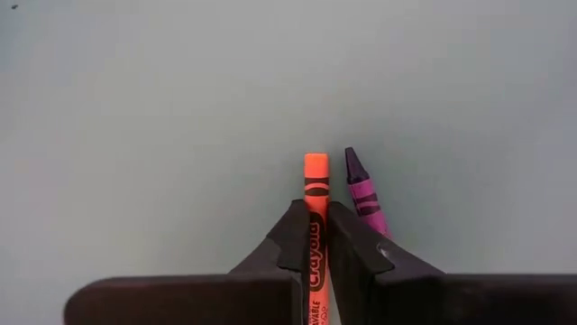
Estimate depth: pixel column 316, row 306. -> About 9.3 cm from the camera.
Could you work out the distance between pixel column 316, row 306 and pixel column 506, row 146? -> Just about 7.5 cm.
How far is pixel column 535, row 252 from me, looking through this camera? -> Maybe 8.7 cm.
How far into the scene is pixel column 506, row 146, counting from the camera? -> 8.5 cm, roughly.
